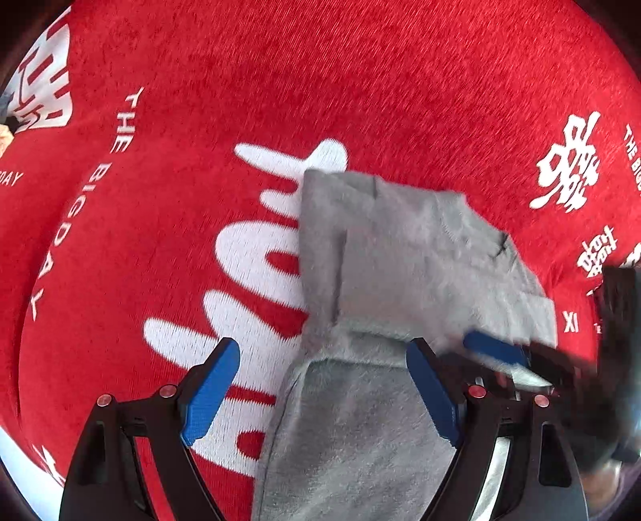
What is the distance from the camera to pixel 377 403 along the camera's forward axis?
177 millimetres

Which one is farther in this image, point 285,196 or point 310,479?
point 285,196

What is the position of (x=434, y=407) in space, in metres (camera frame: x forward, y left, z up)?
(0.076, -0.043, -0.051)

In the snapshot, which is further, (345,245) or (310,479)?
(345,245)

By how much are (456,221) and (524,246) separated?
210mm

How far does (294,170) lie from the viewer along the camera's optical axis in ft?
0.860

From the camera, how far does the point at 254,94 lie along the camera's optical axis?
222 millimetres

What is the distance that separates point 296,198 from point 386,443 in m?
0.244

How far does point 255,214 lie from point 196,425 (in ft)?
0.640

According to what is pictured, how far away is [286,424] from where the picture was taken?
15.6 centimetres

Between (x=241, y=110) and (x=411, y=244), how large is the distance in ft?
0.797

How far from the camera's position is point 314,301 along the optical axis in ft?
0.624

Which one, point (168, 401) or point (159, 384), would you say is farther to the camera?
point (159, 384)

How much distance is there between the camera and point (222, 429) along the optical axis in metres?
0.148

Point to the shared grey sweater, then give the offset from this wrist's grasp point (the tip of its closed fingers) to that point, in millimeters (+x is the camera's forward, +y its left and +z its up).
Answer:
(400,280), offset (87, -74, 26)

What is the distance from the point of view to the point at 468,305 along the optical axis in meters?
0.240

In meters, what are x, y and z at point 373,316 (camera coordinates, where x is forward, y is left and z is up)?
(0.195, -0.043, -0.036)

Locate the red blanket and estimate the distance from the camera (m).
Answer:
[320,80], 0.207 m

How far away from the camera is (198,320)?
0.573 feet
